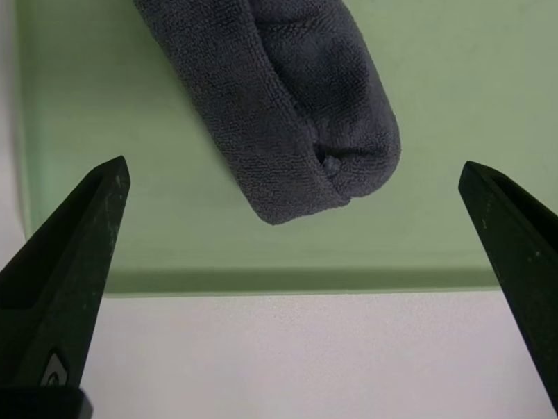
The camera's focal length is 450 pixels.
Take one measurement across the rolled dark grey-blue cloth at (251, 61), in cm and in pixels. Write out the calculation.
Real span ≈ 6.2 cm
Edges: (190, 97), (346, 7)
Span in the image = sqrt((346 - 190)^2 + (97 - 7)^2) = 180 px
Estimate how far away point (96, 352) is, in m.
0.226
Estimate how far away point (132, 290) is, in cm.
21.6
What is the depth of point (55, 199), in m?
0.193
